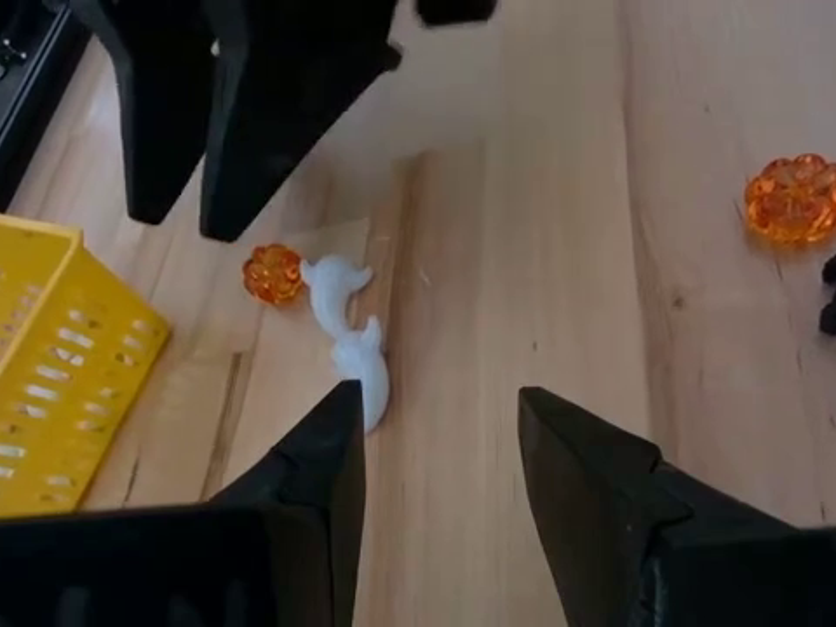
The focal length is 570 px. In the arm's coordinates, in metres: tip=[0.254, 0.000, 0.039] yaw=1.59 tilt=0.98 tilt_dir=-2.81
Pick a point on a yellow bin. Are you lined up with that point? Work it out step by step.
Yellow bin: at (18, 340)
Going straight down, the gripper lands at: (536, 478)
Offset right in the image ~ -0.148 m
Offset up in the image ~ 0.047 m
Image right, in the arm's axes = (cos(yaw), sin(yaw)) = (cos(1.59), sin(1.59)) = (-0.019, 1.000)
Image up, in the arm's axes = (-sin(yaw), cos(yaw)) = (-1.000, -0.019)
Move = offset right * image right + offset up * image up = -0.148 * (-0.019, 1.000) + 0.047 * (-1.000, -0.019) = (-0.044, -0.149) m
Target = tip + move = (0.254, 0.000) + (-0.044, -0.149) = (0.210, -0.149) m
Length of the move = sqrt((-0.044)**2 + (-0.149)**2) = 0.155 m
Lined up (within 0.02 m)? 0.155 >= 0.02, so no
